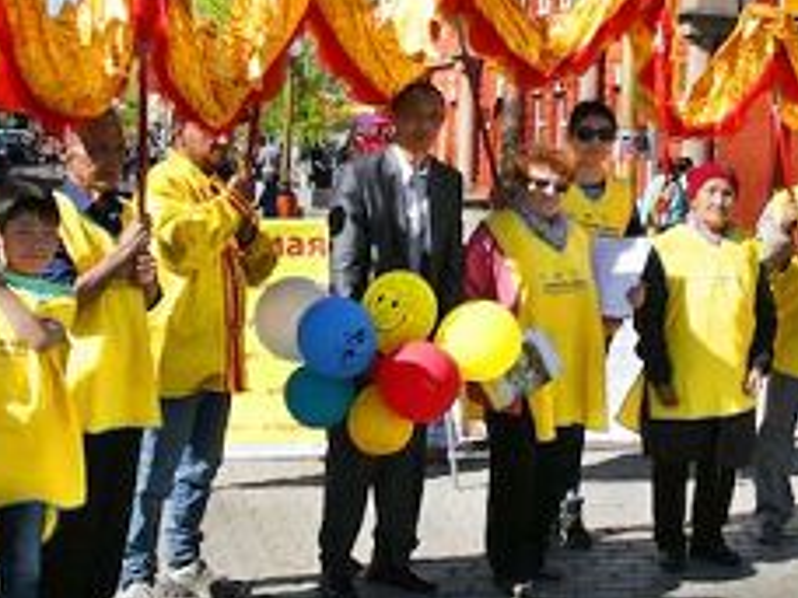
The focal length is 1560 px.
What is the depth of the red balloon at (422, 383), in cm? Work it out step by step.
Endpoints: (397, 349), (441, 418)
Physical span ≈ 29.5 cm
Apparent span = √((441 − 397)² + (418 − 349)²) = 82 px
Depth = focal length × physical span ÷ apparent span = 1560 × 29.5 ÷ 82 = 561.2 cm
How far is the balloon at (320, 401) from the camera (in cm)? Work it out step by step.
Endpoints: (282, 389), (350, 407)
Physical span ≈ 25.1 cm
Apparent span = √((350 − 282)² + (407 − 389)²) = 70 px
Depth = focal length × physical span ÷ apparent span = 1560 × 25.1 ÷ 70 = 559.4 cm
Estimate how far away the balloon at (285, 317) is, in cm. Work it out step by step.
Endpoints: (306, 276), (274, 357)
Physical span ≈ 32.5 cm
Apparent span = √((306 − 274)² + (357 − 276)²) = 87 px
Depth = focal length × physical span ÷ apparent span = 1560 × 32.5 ÷ 87 = 582.8 cm
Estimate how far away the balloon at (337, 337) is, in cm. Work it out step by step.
Endpoints: (336, 295), (336, 379)
Physical span ≈ 29.8 cm
Apparent span = 379 − 295 = 84 px
Depth = focal length × physical span ÷ apparent span = 1560 × 29.8 ÷ 84 = 553.4 cm
